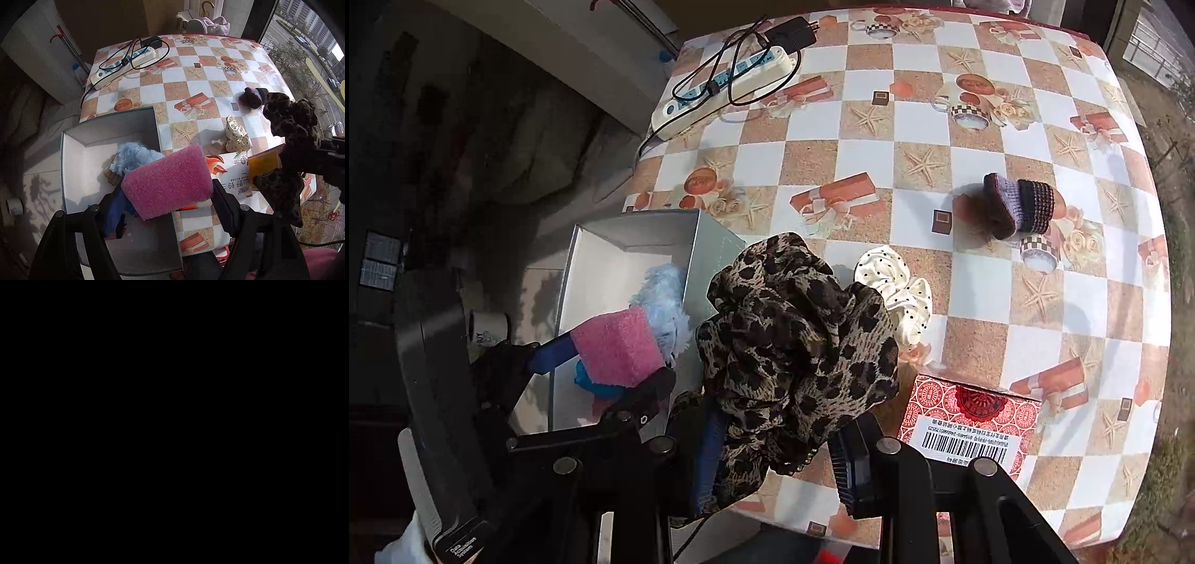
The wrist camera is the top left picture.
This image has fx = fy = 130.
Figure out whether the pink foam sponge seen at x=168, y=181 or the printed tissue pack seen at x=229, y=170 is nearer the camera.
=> The pink foam sponge
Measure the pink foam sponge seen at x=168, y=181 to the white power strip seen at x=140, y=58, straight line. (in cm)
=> 39.9 cm
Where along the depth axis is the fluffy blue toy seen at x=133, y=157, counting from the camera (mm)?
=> 188 mm
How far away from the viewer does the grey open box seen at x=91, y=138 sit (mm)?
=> 278 mm
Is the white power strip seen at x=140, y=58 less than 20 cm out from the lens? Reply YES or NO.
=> NO
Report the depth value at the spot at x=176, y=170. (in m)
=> 0.095 m
